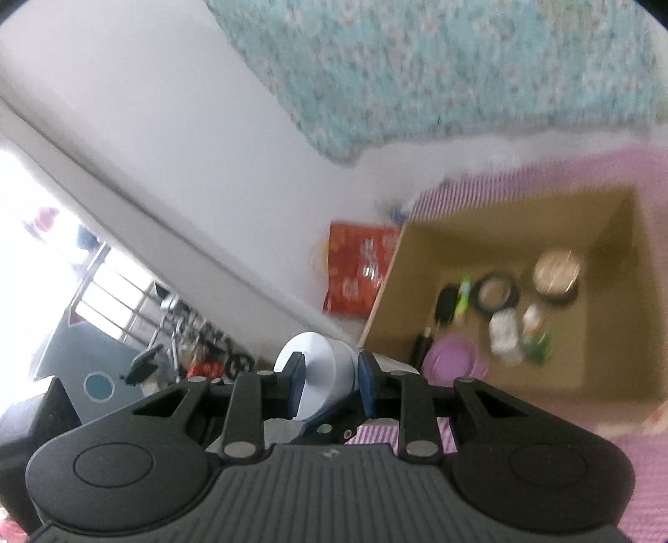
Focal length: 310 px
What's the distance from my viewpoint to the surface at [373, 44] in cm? 68.1 centimeters
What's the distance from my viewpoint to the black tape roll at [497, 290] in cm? 37.2 centimeters
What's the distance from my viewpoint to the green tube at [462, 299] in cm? 39.6 centimeters
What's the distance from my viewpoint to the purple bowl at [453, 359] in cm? 35.3 centimeters
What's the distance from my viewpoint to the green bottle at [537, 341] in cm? 24.5 centimeters
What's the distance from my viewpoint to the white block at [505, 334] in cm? 28.7 centimeters
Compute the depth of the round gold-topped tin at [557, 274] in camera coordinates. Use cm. 27.6 centimeters
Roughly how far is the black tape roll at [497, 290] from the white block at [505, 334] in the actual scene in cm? 10.3 centimeters
